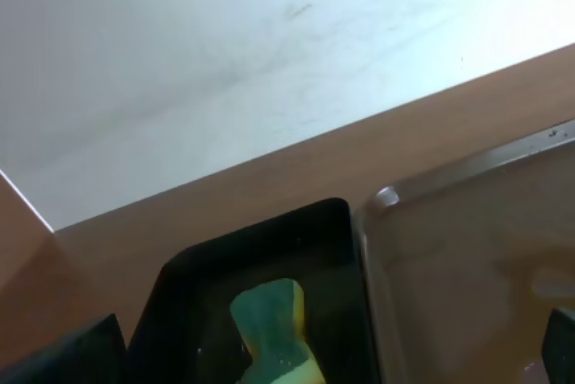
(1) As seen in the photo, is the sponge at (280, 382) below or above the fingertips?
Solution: below
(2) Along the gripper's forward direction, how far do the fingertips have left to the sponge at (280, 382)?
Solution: 11.4 cm
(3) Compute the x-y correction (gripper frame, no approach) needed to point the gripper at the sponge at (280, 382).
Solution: 3.5 cm to the left, 15.7 cm down
